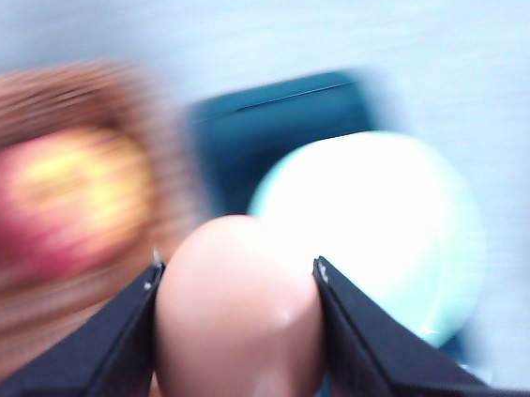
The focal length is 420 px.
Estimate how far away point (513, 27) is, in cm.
43.1
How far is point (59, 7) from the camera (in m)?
0.307
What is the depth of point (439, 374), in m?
0.073
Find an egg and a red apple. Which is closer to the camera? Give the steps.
Egg: at (239, 327), depth ≈ 9.1 cm
Red apple: at (57, 202), depth ≈ 19.8 cm
Compare the depths: 9.1 < 19.8
Answer: egg
